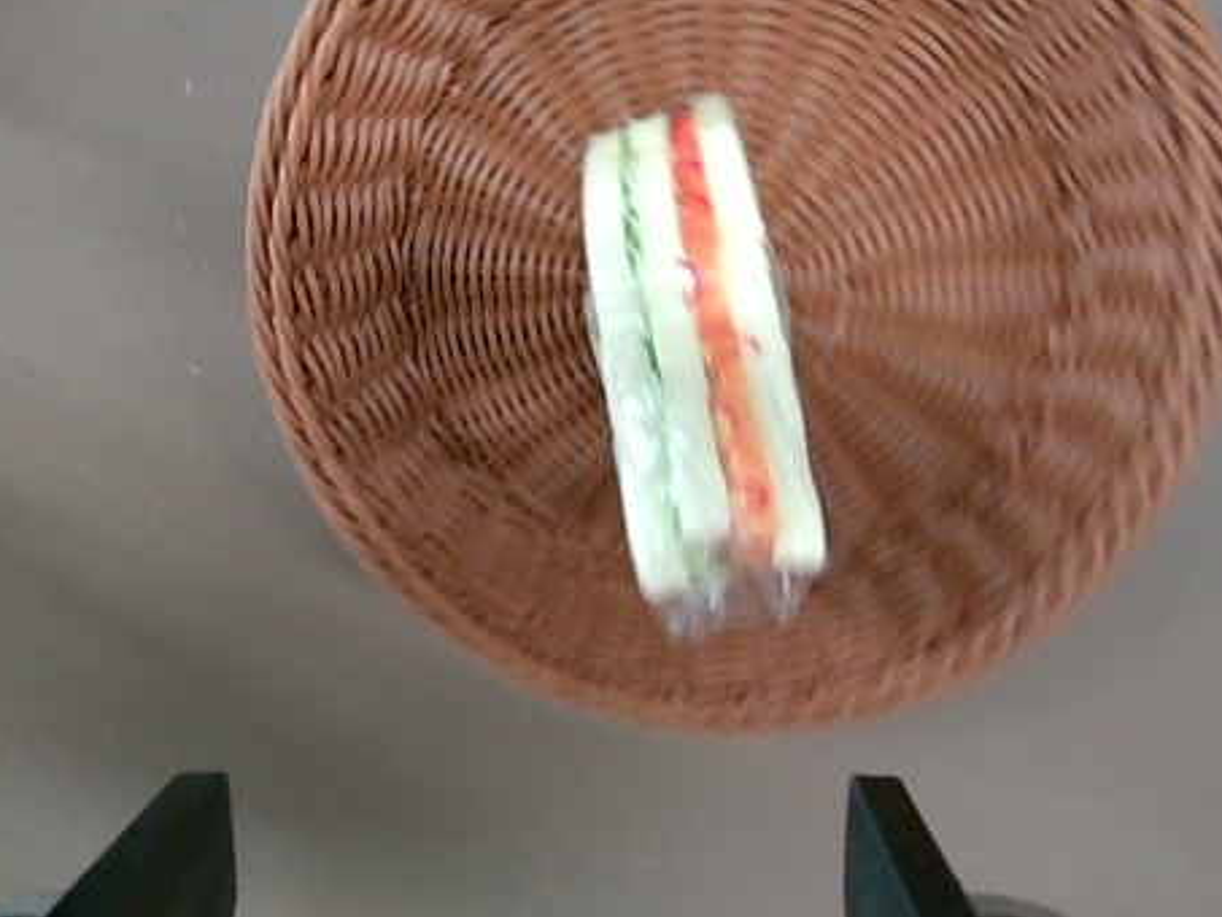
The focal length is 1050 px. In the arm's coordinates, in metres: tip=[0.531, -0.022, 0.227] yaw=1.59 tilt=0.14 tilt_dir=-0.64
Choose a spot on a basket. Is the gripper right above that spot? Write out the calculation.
Basket: pixel (956, 44)
Going straight down, the gripper lands at: (642, 430)
Error right in the picture ≈ 0.098 m
Error up in the picture ≈ 0.128 m
Picture right, in the arm's axes = (cos(yaw), sin(yaw)) = (cos(1.59), sin(1.59)) = (-0.019, 1.000)
Picture up, in the arm's axes = (-sin(yaw), cos(yaw)) = (-1.000, -0.019)
Move = error right × picture right + error up × picture up = 0.098 × (-0.019, 1.000) + 0.128 × (-1.000, -0.019) = (-0.130, 0.096) m
Goal = tip + move = (0.531, -0.022) + (-0.130, 0.096) = (0.401, 0.074) m
Length of the move = √((-0.130)² + 0.096²) = 0.162 m
Lined up (within 0.02 m)? 0.162 ≥ 0.02, so no
